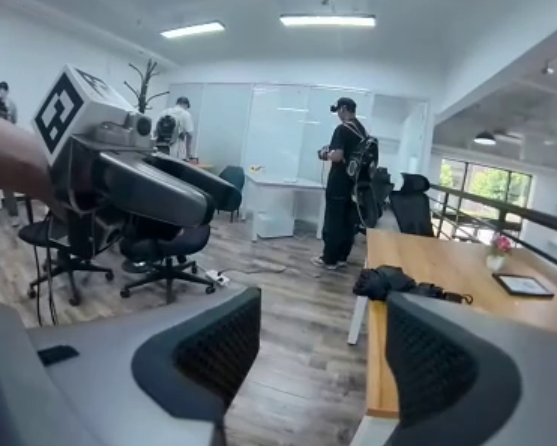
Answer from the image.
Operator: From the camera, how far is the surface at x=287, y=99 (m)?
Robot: 3.542 m
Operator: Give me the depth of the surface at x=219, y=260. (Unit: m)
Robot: 2.300 m
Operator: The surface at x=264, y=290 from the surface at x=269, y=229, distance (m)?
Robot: 1.220 m
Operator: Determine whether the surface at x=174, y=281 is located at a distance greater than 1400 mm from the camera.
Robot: Yes
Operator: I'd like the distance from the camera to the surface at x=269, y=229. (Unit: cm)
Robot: 300.2 cm
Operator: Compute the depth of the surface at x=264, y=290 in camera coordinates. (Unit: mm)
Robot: 1877 mm
